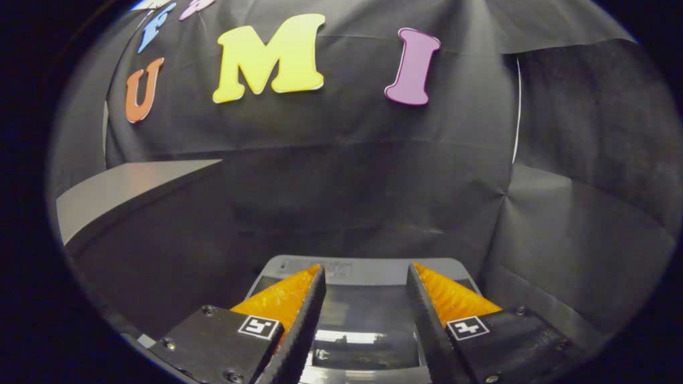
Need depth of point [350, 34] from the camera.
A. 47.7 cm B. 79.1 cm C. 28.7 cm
A. 47.7 cm
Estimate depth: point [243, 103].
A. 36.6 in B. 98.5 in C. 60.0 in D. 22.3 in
D. 22.3 in
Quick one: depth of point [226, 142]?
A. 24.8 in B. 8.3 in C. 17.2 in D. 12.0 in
A. 24.8 in
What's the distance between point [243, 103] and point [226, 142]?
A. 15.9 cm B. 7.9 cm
A. 15.9 cm
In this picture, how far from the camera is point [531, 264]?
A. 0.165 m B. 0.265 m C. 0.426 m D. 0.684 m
C. 0.426 m
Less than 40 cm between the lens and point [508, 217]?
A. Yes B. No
B. No
